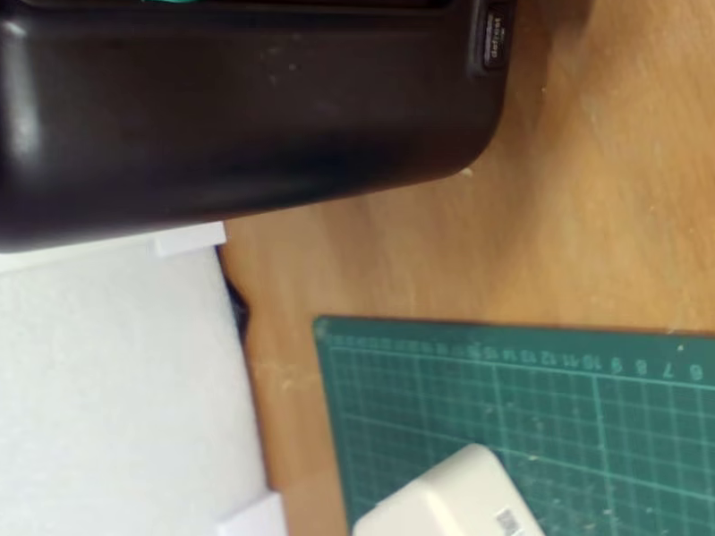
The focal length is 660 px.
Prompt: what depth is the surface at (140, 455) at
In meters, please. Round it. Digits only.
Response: 0.61

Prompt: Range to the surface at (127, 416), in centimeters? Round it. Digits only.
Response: 61

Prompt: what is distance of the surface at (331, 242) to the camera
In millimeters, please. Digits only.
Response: 541

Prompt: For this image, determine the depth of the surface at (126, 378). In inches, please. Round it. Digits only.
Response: 24

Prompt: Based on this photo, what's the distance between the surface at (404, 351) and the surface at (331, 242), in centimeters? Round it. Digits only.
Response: 11

